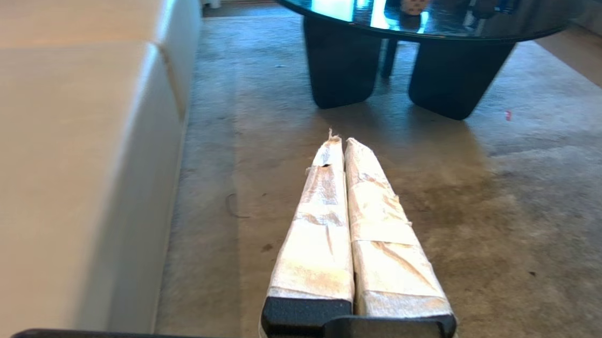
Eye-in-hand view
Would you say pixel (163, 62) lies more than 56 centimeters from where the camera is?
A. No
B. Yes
B

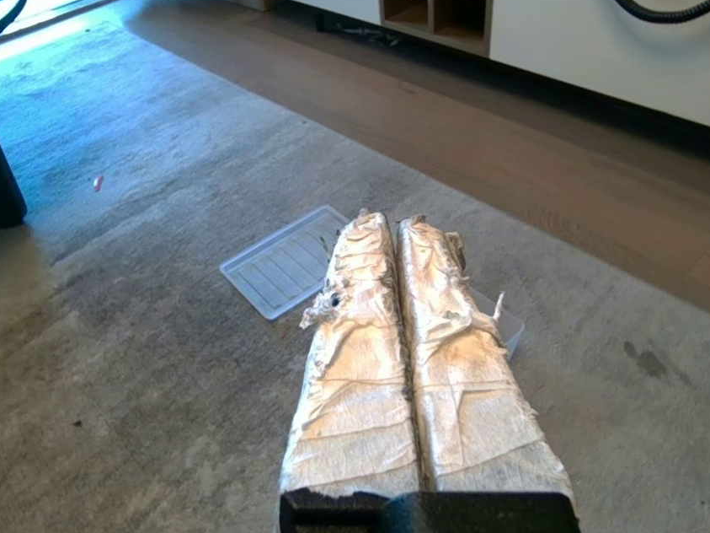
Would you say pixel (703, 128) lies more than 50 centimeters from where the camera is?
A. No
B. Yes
B

